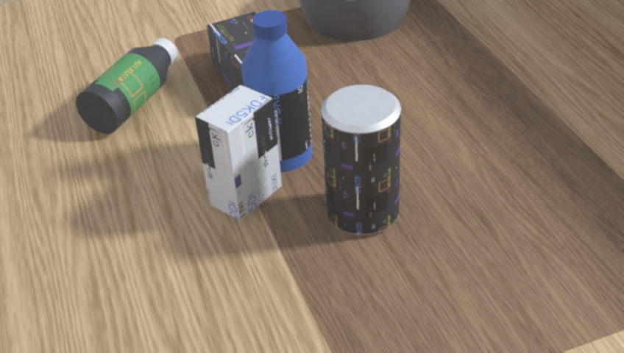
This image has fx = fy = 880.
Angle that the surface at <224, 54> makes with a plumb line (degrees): 1
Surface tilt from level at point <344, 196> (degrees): 90
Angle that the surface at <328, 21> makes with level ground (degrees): 78
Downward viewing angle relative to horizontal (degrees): 40
